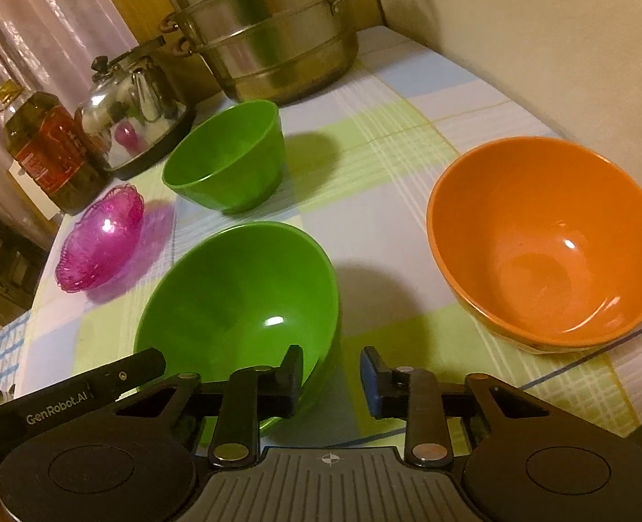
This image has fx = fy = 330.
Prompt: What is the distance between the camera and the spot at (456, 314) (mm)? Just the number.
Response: 222

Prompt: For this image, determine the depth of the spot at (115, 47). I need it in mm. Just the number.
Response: 1122

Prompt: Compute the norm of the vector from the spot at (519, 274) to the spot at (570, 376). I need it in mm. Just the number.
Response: 82

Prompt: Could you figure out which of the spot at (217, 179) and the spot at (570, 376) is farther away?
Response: spot at (217, 179)

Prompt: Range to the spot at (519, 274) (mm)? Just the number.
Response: 211

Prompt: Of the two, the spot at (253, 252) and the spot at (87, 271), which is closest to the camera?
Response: spot at (253, 252)

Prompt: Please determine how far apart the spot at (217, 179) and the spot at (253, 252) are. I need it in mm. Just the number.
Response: 126

